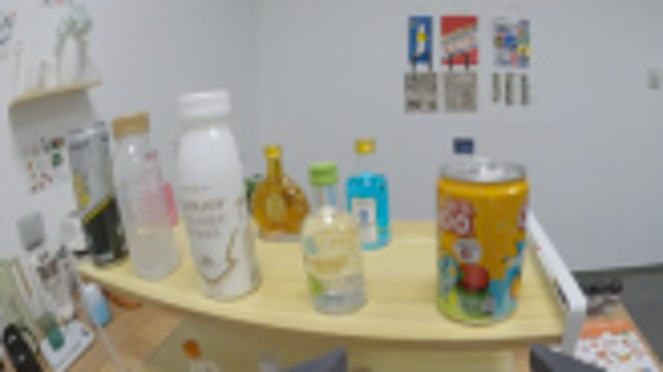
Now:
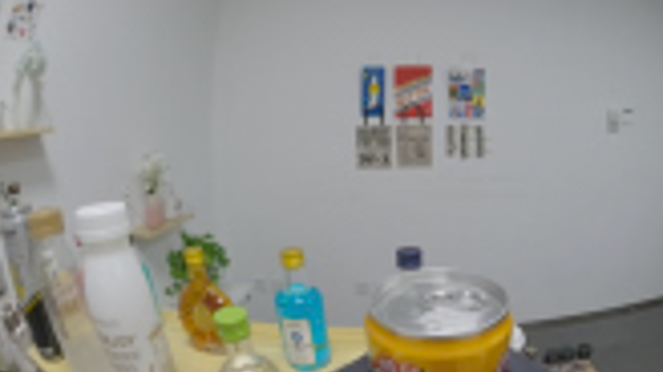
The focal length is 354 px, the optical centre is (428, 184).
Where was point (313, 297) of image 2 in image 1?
[380, 181]
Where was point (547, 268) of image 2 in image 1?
[586, 220]
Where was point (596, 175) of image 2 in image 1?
[637, 131]
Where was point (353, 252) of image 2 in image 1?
[398, 195]
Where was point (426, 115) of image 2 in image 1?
[472, 62]
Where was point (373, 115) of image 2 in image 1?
[421, 62]
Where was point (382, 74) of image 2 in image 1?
[429, 23]
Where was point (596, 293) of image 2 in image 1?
[632, 248]
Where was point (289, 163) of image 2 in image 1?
[337, 109]
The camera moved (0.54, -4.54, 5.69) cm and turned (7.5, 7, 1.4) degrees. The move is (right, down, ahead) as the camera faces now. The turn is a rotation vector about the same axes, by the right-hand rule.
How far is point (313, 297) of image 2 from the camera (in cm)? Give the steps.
In image 1: (380, 181)
Lens distortion: too large to triangulate
Depth ≈ 24.5 cm
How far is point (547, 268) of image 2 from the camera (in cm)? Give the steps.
In image 1: (586, 220)
Lens distortion: too large to triangulate
Depth ≈ 208.6 cm
